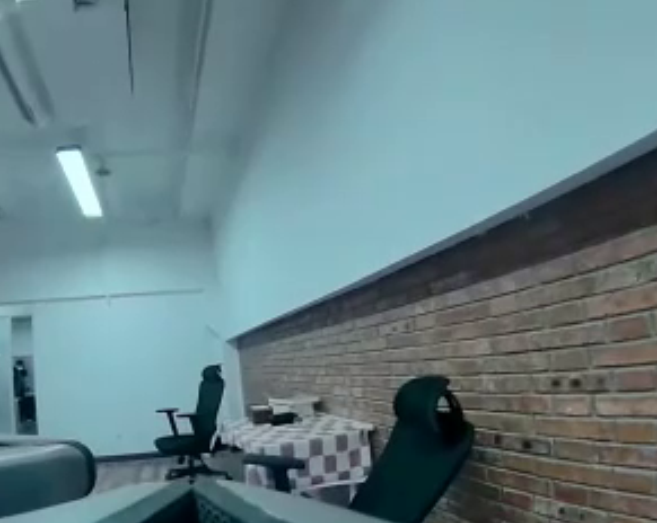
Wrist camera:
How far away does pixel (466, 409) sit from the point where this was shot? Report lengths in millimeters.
1173 millimeters
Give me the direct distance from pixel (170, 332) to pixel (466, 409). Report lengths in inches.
136.2 inches
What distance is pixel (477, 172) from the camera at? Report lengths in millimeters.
1006 millimeters
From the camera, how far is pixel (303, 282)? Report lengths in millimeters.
2012 millimeters
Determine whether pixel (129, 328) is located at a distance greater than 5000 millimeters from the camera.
No
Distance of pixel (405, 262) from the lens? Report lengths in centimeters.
134.3 centimeters
